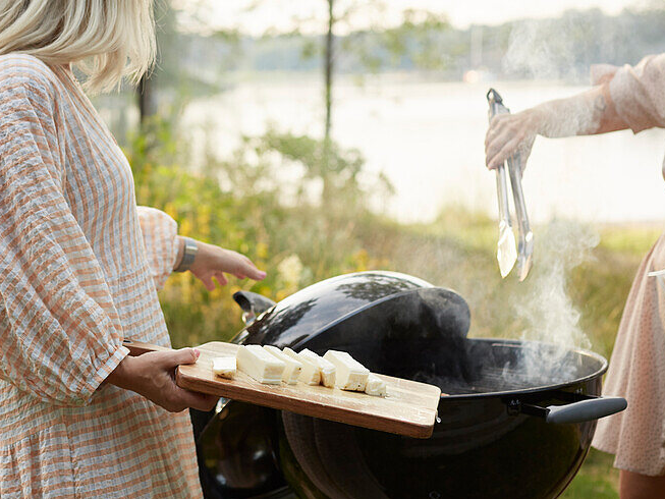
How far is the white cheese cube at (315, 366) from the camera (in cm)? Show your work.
Edges: (298, 375), (335, 375)
Physical span ≈ 6.4 cm
Span in the image = 335 − 298 = 37 px
Focal length ≈ 860 px
Depth = focal length × physical span / span in the image = 860 × 6.4 / 37 = 148.8 cm
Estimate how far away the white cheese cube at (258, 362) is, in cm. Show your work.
Edges: (236, 352), (282, 378)
Physical span ≈ 9.0 cm
Span in the image = √((282 − 236)² + (378 − 352)²) = 53 px
Depth = focal length × physical span / span in the image = 860 × 9.0 / 53 = 146.0 cm
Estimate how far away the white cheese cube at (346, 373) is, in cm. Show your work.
Edges: (326, 351), (364, 391)
Physical span ≈ 9.4 cm
Span in the image = √((364 − 326)² + (391 − 351)²) = 55 px
Depth = focal length × physical span / span in the image = 860 × 9.4 / 55 = 147.0 cm
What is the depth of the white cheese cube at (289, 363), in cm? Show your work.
Edges: (272, 346), (294, 384)
Physical span ≈ 7.7 cm
Span in the image = √((294 − 272)² + (384 − 346)²) = 44 px
Depth = focal length × physical span / span in the image = 860 × 7.7 / 44 = 150.5 cm
